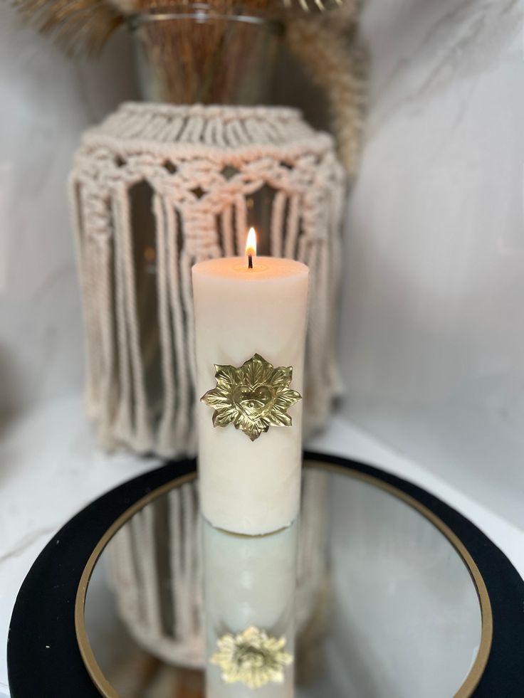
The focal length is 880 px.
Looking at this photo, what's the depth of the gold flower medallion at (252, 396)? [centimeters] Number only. 54.9
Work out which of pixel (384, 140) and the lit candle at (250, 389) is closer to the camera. lit candle at (250, 389)
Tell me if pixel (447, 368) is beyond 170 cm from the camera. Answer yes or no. no
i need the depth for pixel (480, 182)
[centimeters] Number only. 66.8
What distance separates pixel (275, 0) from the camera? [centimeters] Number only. 69.2
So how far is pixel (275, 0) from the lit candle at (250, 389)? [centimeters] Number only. 33.2
